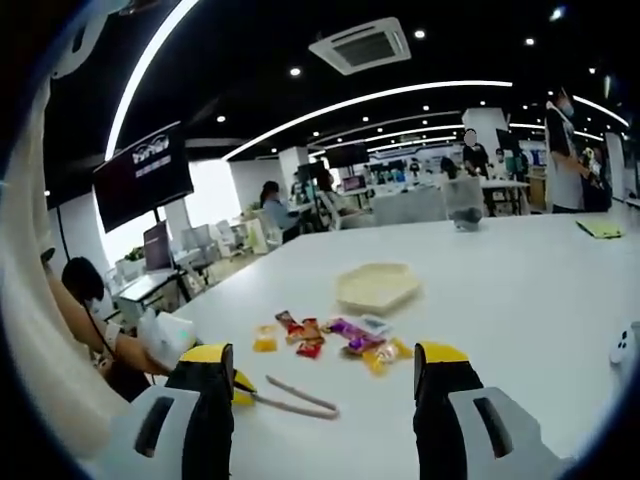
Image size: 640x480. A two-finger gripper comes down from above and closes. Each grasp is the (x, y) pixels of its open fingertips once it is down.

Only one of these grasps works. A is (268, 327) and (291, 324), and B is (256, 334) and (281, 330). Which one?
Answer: B

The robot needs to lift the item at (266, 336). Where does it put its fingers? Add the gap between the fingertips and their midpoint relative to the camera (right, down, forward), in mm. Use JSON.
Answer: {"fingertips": [[253, 340], [282, 334]], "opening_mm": 68, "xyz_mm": [-122, 196, 416]}

